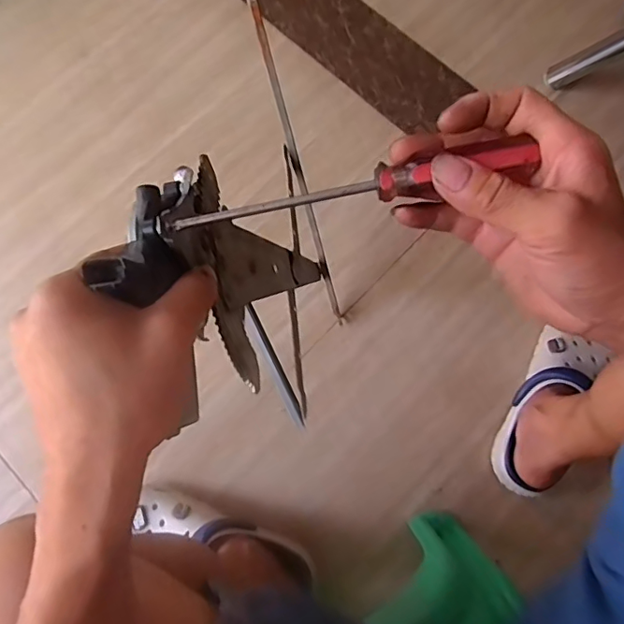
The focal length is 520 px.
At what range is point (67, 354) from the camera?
23.7cm

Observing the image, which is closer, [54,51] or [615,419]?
[615,419]

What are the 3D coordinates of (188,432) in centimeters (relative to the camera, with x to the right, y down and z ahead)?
(-18.2, 17.7, 78.0)

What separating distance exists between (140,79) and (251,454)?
67.5 cm

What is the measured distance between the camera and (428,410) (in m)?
0.834

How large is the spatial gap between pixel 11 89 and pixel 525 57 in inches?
36.78

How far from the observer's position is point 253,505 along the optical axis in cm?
78.8

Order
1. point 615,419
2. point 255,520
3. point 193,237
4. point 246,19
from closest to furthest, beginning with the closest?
point 193,237
point 615,419
point 255,520
point 246,19

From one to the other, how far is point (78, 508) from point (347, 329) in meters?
0.645

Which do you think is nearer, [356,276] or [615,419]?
[615,419]

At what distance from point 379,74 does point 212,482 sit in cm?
73.2

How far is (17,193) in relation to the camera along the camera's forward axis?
90.8cm

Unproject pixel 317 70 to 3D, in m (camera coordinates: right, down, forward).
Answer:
(0.010, -0.426, 0.901)

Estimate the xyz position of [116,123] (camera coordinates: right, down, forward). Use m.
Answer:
(-0.344, -0.333, 0.899)

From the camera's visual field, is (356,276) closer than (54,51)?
Yes

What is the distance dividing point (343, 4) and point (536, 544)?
949mm

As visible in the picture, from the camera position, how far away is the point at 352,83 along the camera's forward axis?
0.904 m

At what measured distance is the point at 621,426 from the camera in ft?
1.619

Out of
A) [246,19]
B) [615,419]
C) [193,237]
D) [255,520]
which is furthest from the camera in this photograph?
[246,19]

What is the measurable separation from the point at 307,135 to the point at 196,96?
0.202 m

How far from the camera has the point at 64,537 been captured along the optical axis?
230 millimetres

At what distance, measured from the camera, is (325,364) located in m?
0.852

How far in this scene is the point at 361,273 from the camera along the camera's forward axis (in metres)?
0.842
